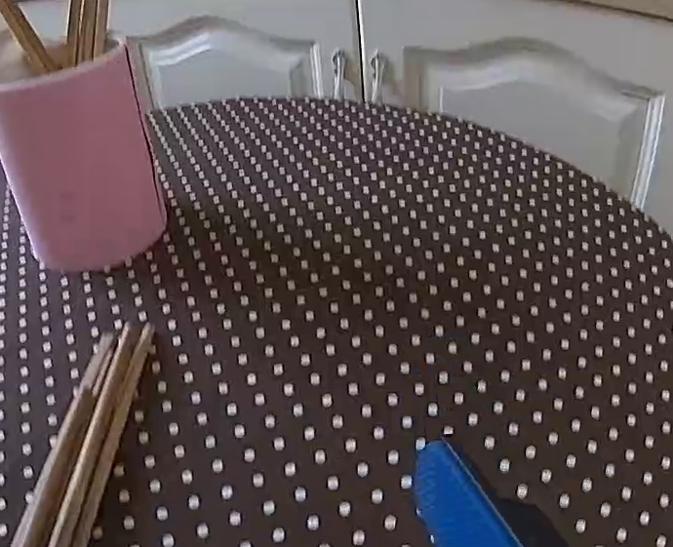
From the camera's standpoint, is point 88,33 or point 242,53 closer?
point 88,33

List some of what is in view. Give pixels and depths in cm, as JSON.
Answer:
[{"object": "round polka-dot table", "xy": [429, 283], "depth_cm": 28.7}, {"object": "pink cup", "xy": [88, 175], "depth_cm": 27.1}]

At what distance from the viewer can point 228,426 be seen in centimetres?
22.2

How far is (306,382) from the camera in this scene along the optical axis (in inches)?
9.47

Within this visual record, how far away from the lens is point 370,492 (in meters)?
0.200

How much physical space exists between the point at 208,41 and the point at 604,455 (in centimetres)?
70.3

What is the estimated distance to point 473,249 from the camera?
30.8 centimetres

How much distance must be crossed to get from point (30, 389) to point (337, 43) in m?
0.565

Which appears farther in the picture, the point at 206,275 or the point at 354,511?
the point at 206,275

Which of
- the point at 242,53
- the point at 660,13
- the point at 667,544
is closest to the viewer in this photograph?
the point at 667,544

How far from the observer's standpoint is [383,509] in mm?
194

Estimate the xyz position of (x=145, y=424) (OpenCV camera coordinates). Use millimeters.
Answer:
(-73, 60, 222)

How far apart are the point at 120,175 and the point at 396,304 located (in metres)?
0.149

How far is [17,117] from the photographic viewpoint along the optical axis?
244 millimetres

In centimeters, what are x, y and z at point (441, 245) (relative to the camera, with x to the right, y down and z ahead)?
(5.5, -1.5, 31.1)

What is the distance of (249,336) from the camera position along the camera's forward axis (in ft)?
0.856

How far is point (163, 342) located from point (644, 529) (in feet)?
0.701

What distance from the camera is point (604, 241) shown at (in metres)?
0.311
